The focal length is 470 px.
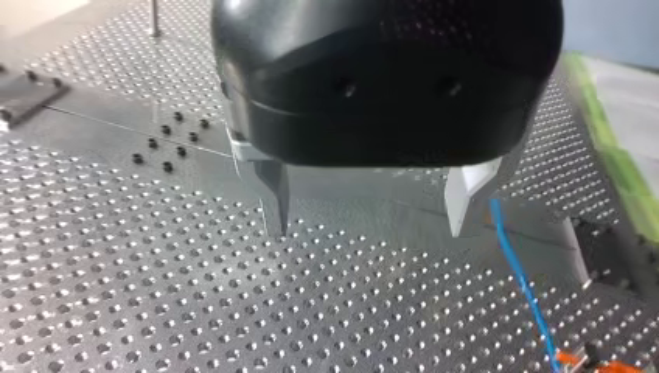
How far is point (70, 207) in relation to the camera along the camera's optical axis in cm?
39.9

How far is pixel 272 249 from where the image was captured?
1.334ft

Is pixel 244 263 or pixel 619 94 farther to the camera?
pixel 619 94

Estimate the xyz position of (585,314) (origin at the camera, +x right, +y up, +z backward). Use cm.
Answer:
(22.0, -10.0, -41.7)

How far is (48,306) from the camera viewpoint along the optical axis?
0.33m

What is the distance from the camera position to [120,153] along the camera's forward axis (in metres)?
0.47

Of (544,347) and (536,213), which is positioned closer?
(544,347)

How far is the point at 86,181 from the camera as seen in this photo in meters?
0.43

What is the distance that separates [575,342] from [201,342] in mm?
297

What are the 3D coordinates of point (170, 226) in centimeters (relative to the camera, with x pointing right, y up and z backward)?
(-14.1, -2.1, -40.5)

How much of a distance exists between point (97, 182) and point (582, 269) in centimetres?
46.3

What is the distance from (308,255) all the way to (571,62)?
0.81 metres

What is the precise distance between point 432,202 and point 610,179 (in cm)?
27.6

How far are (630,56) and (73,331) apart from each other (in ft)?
3.91

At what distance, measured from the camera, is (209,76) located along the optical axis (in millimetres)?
620

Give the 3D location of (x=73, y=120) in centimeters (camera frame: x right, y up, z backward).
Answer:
(-27.1, 8.4, -49.2)

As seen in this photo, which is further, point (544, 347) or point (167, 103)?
point (167, 103)

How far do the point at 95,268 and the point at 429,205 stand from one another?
0.32 m

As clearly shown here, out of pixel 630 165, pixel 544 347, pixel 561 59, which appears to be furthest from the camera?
pixel 561 59

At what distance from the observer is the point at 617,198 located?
22.80 inches

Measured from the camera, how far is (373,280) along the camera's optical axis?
401 millimetres

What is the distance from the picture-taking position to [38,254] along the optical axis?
357 millimetres

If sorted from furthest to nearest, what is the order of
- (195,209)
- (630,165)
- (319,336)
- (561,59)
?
(561,59) → (630,165) → (195,209) → (319,336)
